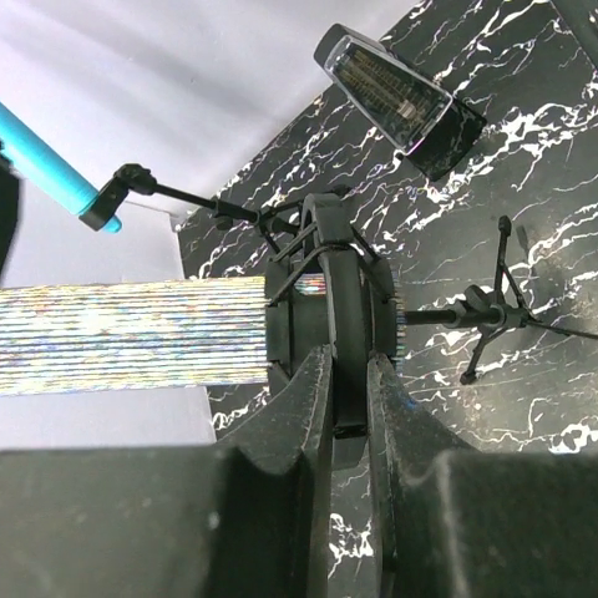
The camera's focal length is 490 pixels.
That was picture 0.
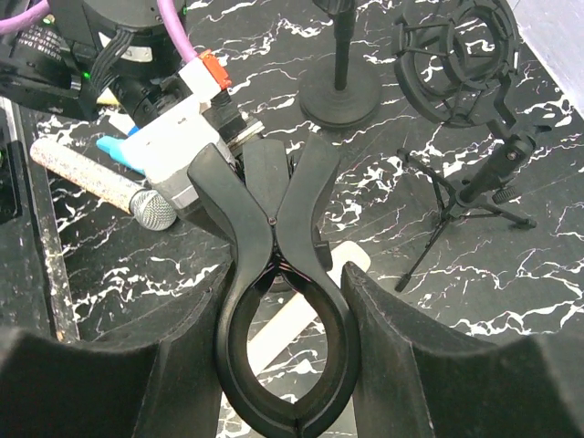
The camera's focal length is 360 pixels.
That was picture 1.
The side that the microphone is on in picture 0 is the right.
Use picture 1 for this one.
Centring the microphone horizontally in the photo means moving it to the right.
